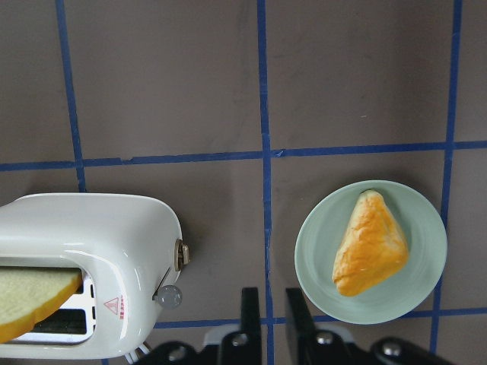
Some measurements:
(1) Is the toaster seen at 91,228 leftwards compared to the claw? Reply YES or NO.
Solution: YES
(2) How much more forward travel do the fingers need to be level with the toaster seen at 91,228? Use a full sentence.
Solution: The fingertips would draw even with the toaster seen at 91,228 after a forward move of 16.8 centimeters.
